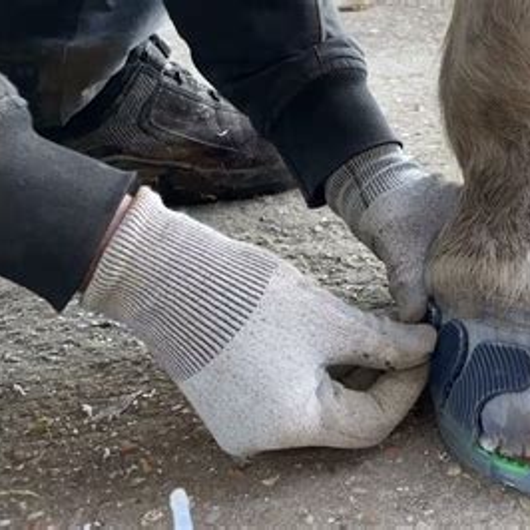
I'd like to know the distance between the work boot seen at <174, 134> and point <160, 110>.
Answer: Approx. 0.8 inches
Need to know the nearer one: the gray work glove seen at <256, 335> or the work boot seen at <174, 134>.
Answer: The gray work glove
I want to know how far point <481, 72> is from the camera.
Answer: Approx. 36.4 inches
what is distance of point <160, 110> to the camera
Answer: Approx. 48.5 inches
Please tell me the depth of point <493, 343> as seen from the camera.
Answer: Approx. 35.5 inches
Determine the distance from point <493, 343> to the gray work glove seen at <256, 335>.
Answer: Approx. 5.1 inches
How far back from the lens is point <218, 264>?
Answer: Approx. 34.5 inches
